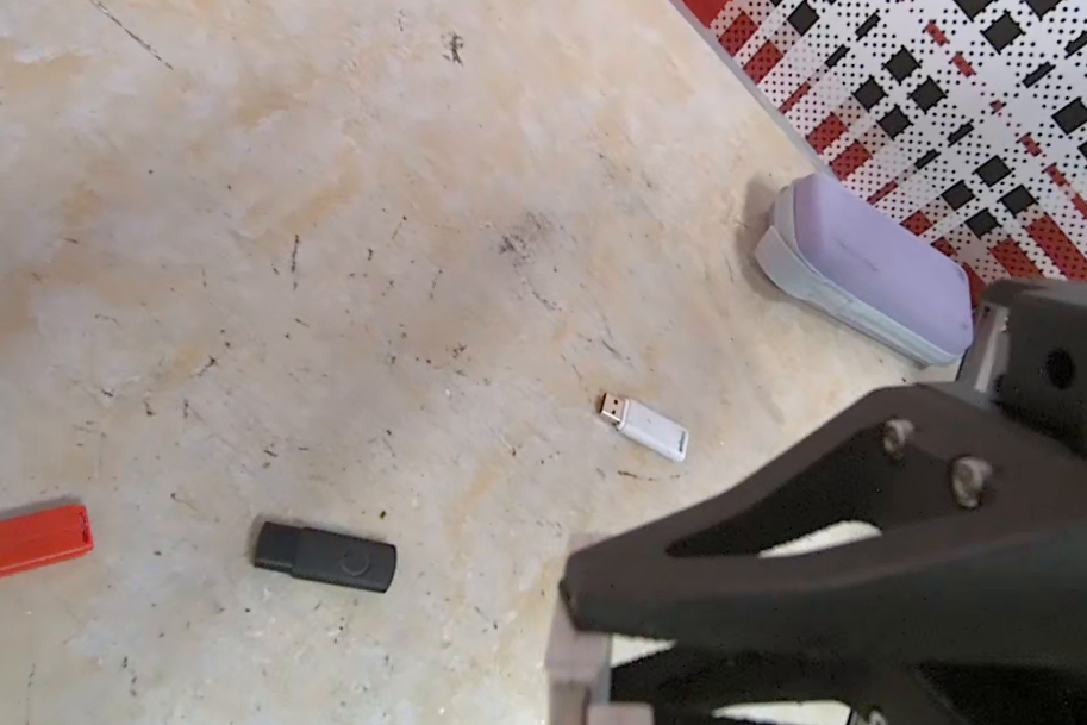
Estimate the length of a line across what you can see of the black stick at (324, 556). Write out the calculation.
Physical span ≈ 5.5 cm
Edges: (254, 542), (394, 570)
Span in the image = sqrt((394 - 254)^2 + (570 - 542)^2) = 143 px
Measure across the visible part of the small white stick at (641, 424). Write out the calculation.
Physical span ≈ 5.7 cm
Edges: (597, 400), (687, 449)
Span in the image = sqrt((687 - 597)^2 + (449 - 400)^2) = 102 px
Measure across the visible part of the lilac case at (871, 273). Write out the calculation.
Physical span ≈ 8.0 cm
Edges: (839, 320), (904, 228)
Span in the image = sqrt((904 - 839)^2 + (320 - 228)^2) = 113 px
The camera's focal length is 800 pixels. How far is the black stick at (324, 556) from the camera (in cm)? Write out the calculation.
Distance from the camera = focal length * physical span / span in the image = 800 * 5.5 / 143 = 30.8 cm
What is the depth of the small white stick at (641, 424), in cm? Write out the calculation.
Distance from the camera = focal length * physical span / span in the image = 800 * 5.7 / 102 = 44.7 cm
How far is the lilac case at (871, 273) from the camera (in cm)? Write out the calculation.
Distance from the camera = focal length * physical span / span in the image = 800 * 8.0 / 113 = 56.6 cm
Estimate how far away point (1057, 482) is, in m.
0.114
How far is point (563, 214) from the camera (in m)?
0.467
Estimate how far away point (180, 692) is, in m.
0.285
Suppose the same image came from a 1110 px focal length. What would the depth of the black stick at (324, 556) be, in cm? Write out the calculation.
Distance from the camera = focal length * physical span / span in the image = 1110 * 5.5 / 143 = 42.7 cm
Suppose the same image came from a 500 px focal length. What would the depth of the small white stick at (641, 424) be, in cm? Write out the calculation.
Distance from the camera = focal length * physical span / span in the image = 500 * 5.7 / 102 = 27.9 cm
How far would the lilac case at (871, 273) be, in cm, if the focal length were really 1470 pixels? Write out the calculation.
Distance from the camera = focal length * physical span / span in the image = 1470 * 8.0 / 113 = 104.1 cm
